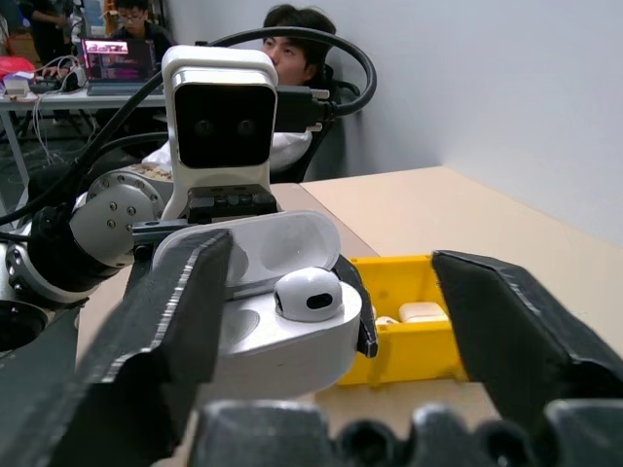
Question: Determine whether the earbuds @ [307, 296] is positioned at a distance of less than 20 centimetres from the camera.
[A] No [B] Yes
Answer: [B] Yes

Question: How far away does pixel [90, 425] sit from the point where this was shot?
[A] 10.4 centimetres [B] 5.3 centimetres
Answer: [B] 5.3 centimetres

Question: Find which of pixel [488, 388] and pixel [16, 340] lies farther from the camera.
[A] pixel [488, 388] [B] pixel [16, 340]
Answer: [B] pixel [16, 340]

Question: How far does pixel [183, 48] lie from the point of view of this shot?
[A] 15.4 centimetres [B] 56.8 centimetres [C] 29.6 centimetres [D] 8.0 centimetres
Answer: [A] 15.4 centimetres

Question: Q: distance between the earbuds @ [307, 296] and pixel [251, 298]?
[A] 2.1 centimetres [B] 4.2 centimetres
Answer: [A] 2.1 centimetres

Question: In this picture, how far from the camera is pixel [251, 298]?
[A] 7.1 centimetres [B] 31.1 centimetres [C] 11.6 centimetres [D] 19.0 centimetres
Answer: [C] 11.6 centimetres

